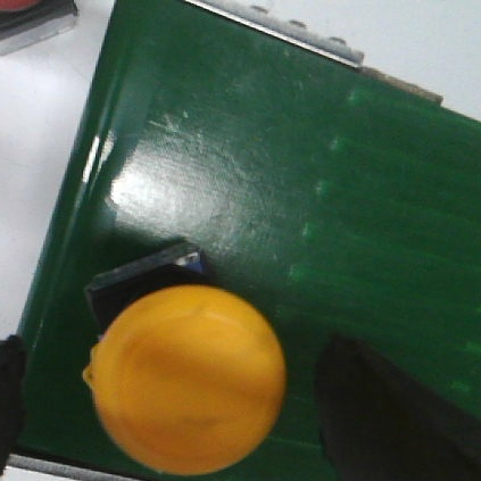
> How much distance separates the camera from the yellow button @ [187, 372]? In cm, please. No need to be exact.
About 13cm.
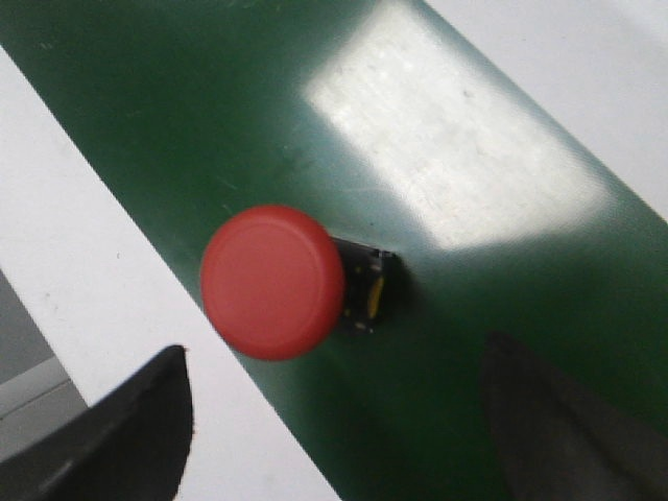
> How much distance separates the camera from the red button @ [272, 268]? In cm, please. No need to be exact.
About 12cm.
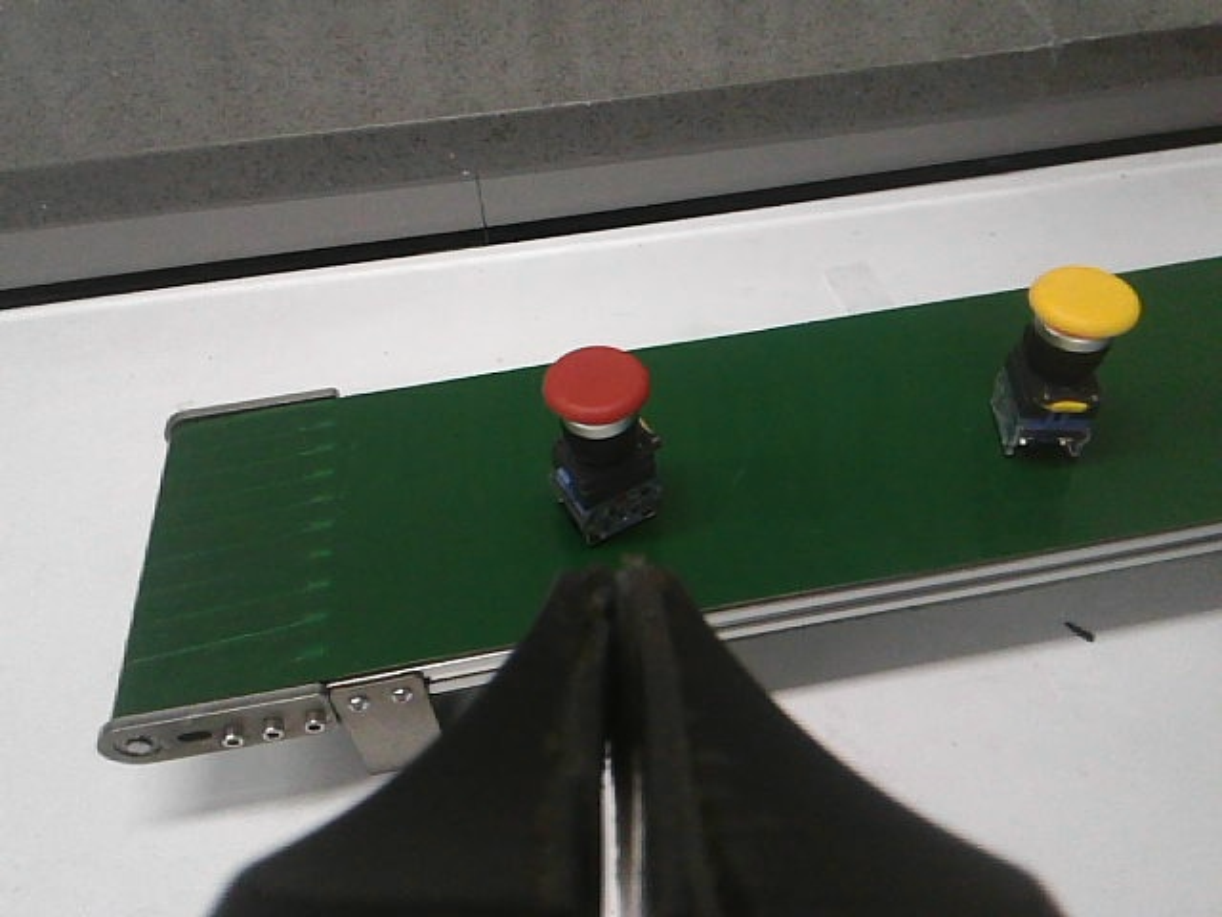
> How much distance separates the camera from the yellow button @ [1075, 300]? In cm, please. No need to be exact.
About 35cm.
